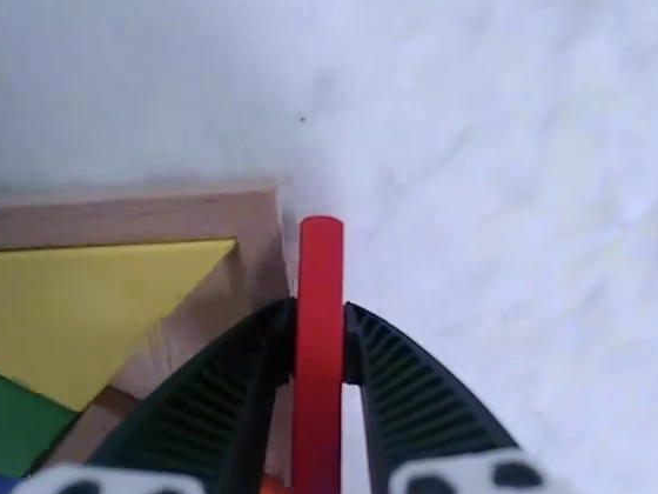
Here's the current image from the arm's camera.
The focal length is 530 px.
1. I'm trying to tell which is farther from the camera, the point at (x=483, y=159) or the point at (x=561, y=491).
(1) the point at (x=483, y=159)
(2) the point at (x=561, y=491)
1
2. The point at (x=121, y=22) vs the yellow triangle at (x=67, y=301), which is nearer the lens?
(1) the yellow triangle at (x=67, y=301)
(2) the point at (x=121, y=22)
2
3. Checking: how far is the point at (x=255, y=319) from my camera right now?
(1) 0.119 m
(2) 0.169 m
1
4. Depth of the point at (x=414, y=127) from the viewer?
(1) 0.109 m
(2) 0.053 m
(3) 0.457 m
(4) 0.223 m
1
